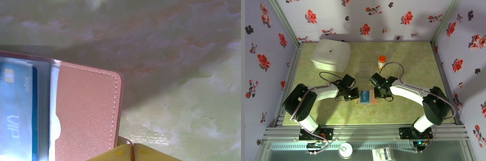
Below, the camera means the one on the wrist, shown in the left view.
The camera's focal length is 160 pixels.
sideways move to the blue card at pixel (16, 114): Left by 9.6 cm
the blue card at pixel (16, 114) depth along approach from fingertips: 3.9 cm
